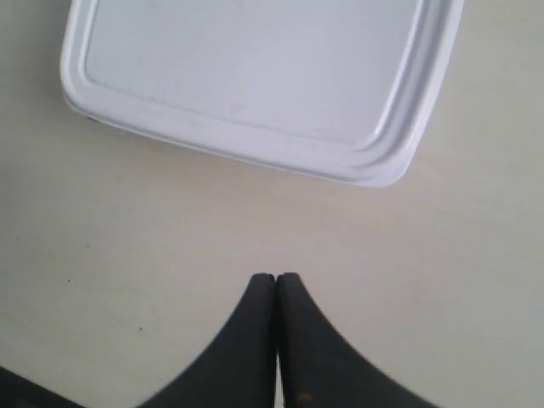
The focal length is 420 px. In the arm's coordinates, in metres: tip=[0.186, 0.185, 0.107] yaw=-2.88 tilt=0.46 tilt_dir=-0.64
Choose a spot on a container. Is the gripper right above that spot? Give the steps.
Container: at (256, 76)
Where the gripper would land: (334, 246)
Error right in the picture ≈ -0.033 m
Error up in the picture ≈ 0.088 m
Picture right, in the arm's axes = (cos(yaw), sin(yaw)) = (cos(-2.88), sin(-2.88)) = (-0.966, -0.259)
Picture up, in the arm's axes = (-sin(yaw), cos(yaw)) = (0.259, -0.966)
Move = error right · picture right + error up · picture up = -0.033 · (-0.966, -0.259) + 0.088 · (0.259, -0.966) = (0.055, -0.076) m
Target = tip + move = (0.186, 0.185) + (0.055, -0.076) = (0.241, 0.109) m
Length of the move = √(0.055² + (-0.076)²) = 0.094 m
Lined up (within 0.02 m)? 0.094 ≥ 0.02, so no
